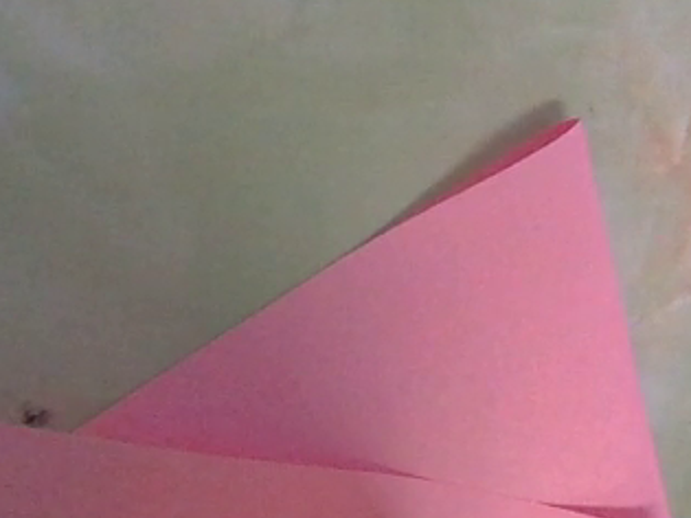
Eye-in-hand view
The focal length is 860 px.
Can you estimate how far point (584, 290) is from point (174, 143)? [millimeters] 54 mm
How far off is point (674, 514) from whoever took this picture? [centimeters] 12.2 cm
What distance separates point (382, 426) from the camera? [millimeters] 85 mm
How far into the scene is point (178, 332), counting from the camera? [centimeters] 7.2 cm
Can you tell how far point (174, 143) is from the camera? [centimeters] 7.0 cm
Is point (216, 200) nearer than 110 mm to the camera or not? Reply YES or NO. YES
